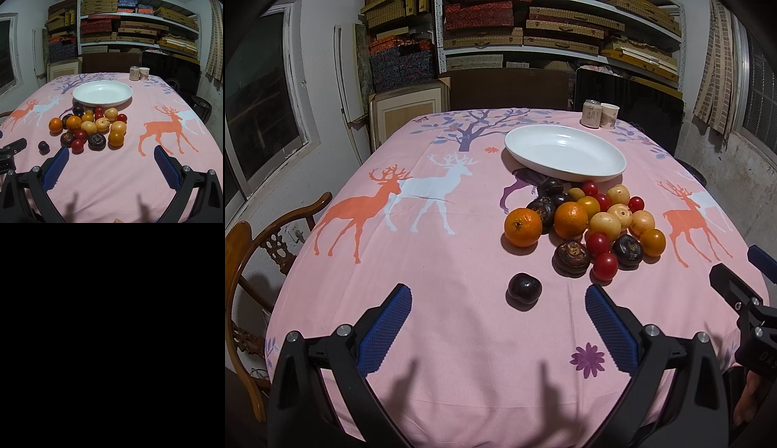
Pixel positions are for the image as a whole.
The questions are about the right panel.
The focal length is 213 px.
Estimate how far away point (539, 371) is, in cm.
14.9
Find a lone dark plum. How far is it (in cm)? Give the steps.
Location: (524, 287)
Endpoints: (517, 302), (531, 275)
Size in pixels = √((531 − 517)² + (302 − 275)²) = 30 px
Actual size ≈ 2.8 cm
Distance from the camera = focal length × actual size / size in pixels = 213 × 2.8 / 30 = 19.9 cm
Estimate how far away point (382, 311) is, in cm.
7.8
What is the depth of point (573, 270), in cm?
21.4
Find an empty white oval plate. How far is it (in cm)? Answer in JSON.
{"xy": [565, 152], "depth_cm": 43.2}
